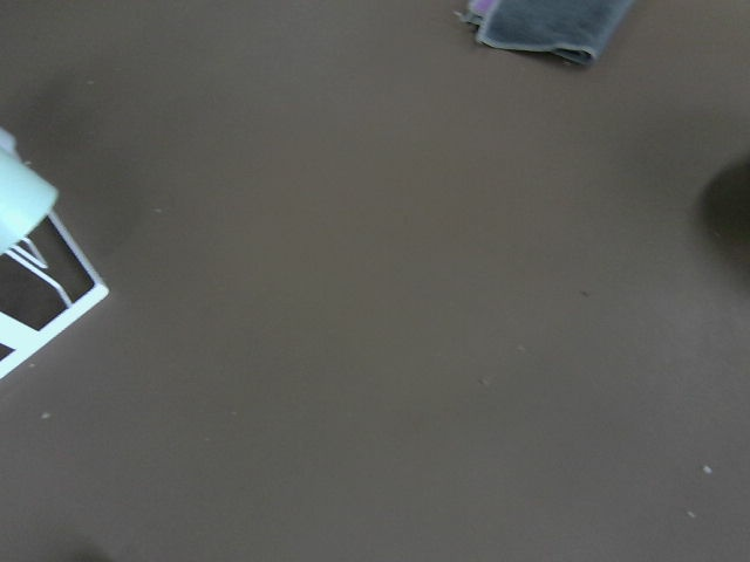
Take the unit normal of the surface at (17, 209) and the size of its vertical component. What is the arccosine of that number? about 63 deg
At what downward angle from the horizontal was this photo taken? about 63 deg
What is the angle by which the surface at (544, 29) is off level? about 2 deg
